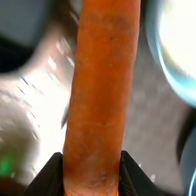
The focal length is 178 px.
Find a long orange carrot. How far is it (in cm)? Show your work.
Position in the image: (101, 81)
Edges: (71, 94), (127, 100)
Size in pixels = √((127 − 71)² + (100 − 94)²) = 56 px
Actual size ≈ 2.4 cm
Distance = focal length × actual size ÷ size in pixels = 178 × 2.4 ÷ 56 = 7.6 cm
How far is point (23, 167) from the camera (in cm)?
19.1
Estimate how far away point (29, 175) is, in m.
0.196
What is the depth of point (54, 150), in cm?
18.6
